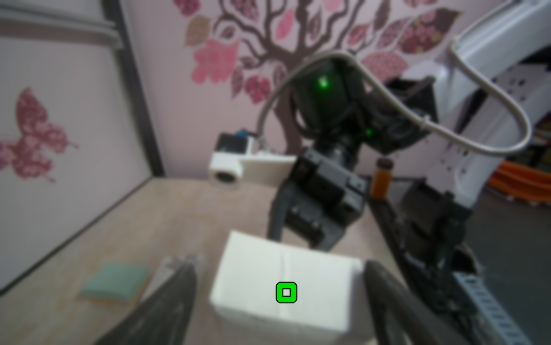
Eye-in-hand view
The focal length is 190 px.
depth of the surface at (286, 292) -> 85 mm
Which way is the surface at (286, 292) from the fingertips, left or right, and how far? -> right: 4 mm
